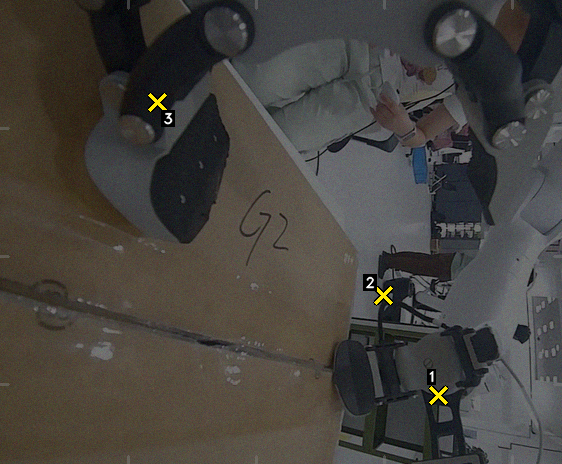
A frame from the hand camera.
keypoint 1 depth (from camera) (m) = 0.25
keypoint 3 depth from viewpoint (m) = 0.07
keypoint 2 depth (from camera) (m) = 3.22
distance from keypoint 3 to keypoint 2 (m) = 3.44
